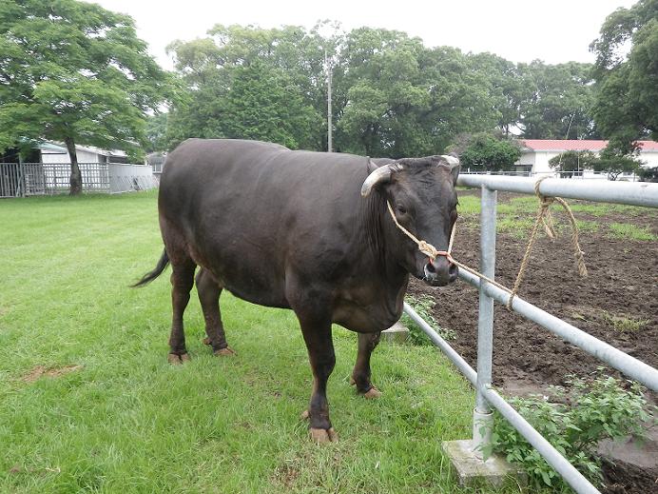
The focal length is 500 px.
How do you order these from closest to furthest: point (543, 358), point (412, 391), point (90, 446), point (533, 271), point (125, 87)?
point (90, 446) → point (412, 391) → point (543, 358) → point (533, 271) → point (125, 87)

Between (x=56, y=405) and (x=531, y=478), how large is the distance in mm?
3019

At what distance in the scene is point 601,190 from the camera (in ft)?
5.35

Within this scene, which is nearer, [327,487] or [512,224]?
[327,487]

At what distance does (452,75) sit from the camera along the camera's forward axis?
41625mm

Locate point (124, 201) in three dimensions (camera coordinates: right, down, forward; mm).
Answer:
(-9190, -2047, 22562)

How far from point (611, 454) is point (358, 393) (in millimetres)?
1574

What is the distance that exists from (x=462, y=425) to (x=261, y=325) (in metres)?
2.55

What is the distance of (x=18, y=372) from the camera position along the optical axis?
403 centimetres

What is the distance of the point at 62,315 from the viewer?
5.44 meters

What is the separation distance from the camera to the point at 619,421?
2557mm

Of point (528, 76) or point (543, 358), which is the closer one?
point (543, 358)

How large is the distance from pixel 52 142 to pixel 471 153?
27.8 m

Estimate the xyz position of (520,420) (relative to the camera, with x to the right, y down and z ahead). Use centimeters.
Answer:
(82, 75, 217)

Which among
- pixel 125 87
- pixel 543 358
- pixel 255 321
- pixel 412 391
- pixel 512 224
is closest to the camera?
pixel 412 391

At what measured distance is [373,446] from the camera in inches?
115

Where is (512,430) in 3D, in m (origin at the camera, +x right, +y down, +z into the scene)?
(0.96, 0.96, 2.63)

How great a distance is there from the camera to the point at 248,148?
379cm

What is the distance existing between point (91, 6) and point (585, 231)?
23580 millimetres

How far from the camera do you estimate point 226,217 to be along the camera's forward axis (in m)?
3.55

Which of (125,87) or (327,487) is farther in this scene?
(125,87)

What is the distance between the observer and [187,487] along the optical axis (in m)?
2.59

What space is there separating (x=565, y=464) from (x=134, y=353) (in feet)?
12.0
